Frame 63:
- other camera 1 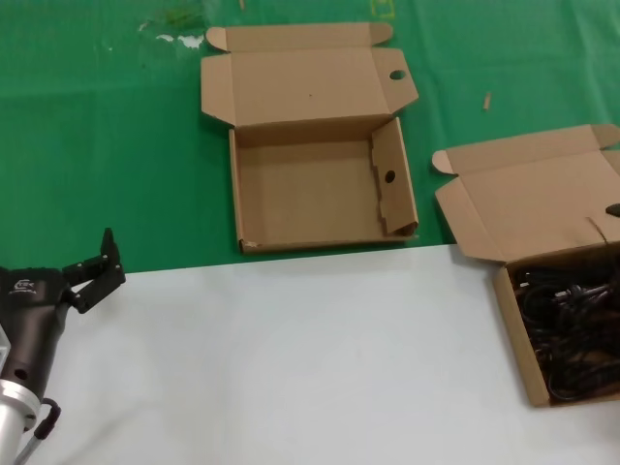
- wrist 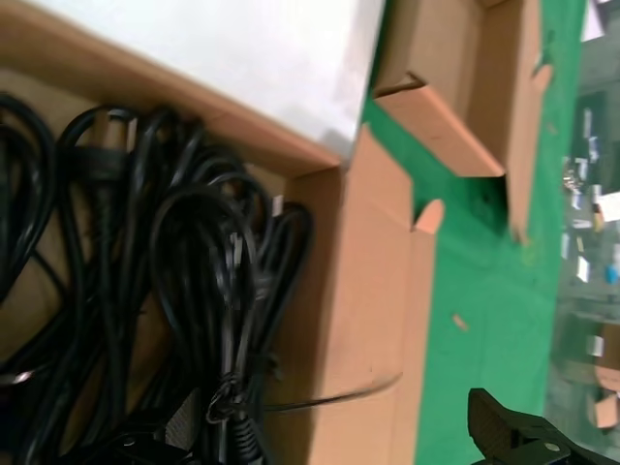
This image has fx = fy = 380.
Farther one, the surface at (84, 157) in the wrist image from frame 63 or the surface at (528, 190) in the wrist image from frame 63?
surface at (528, 190) in the wrist image from frame 63
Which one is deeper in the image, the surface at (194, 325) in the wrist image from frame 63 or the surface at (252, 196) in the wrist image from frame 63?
surface at (252, 196) in the wrist image from frame 63
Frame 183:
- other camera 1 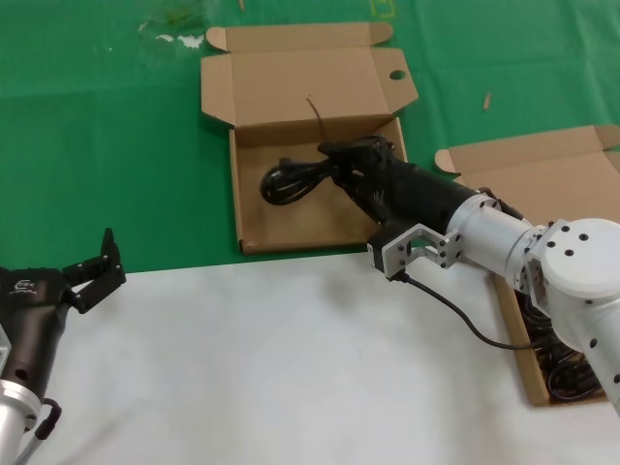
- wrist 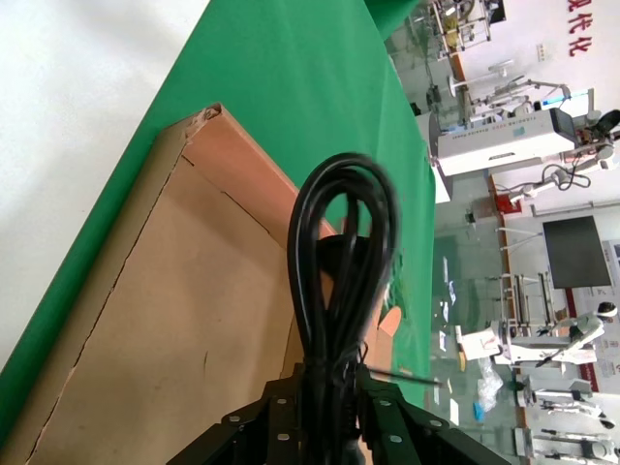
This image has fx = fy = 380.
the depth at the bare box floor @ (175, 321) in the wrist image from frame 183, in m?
0.226
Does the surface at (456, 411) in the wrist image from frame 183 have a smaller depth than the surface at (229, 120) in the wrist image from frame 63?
No
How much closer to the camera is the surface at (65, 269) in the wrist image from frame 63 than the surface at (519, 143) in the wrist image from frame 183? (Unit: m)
2.607
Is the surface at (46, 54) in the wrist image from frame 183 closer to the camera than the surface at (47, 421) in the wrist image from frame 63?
No
